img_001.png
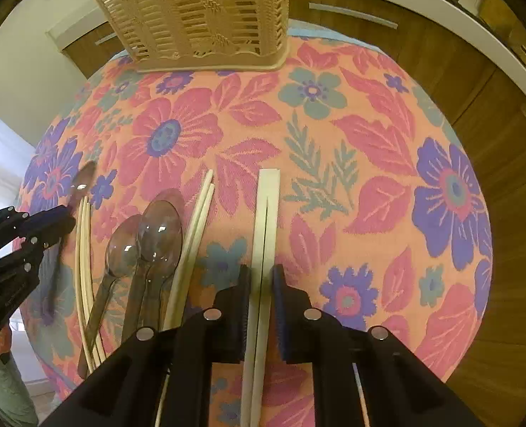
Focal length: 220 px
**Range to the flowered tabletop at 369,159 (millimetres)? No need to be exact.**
The flowered tabletop at 369,159 sits about 146 millimeters away.

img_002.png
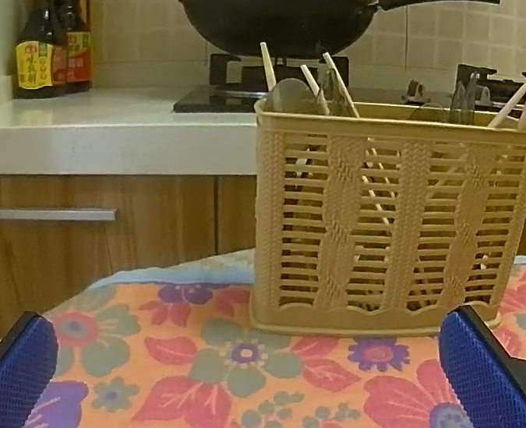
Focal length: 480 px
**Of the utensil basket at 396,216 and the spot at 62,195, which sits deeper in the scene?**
It would be the spot at 62,195.

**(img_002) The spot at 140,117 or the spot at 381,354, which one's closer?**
Pretty sure it's the spot at 381,354.

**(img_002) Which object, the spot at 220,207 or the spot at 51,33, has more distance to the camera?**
The more distant is the spot at 51,33.

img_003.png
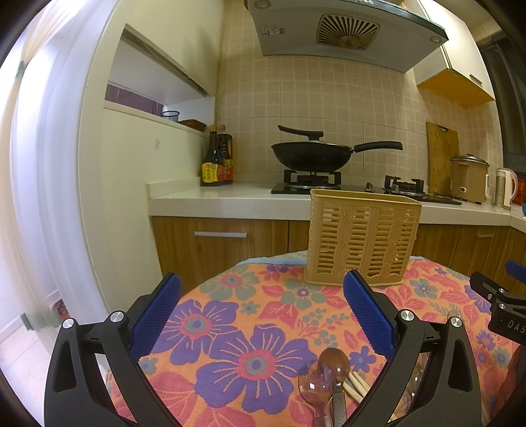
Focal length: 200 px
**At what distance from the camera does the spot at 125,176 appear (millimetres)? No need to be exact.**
Close to 418 millimeters.

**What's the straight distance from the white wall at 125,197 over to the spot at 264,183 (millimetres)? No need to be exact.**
Around 640 millimeters, point to point.

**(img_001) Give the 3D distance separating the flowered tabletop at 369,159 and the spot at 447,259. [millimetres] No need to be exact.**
I'd say 100 millimeters.

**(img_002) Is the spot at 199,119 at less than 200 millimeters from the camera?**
No

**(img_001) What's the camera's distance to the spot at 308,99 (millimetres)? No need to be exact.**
Looks like 165 millimeters.

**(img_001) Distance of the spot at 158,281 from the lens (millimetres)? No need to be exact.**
126 millimeters.

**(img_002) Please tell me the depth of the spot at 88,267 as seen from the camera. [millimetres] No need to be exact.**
The spot at 88,267 sits about 513 millimeters away.

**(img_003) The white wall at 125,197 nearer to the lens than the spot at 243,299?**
No

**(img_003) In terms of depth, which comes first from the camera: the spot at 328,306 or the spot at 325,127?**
The spot at 328,306 is the nearer one.

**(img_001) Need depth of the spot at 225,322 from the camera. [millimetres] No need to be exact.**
It's 71 millimeters away.

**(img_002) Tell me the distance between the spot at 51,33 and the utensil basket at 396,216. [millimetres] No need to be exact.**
That's roughly 712 millimeters.

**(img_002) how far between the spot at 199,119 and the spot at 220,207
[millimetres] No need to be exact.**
Just about 94 millimeters.

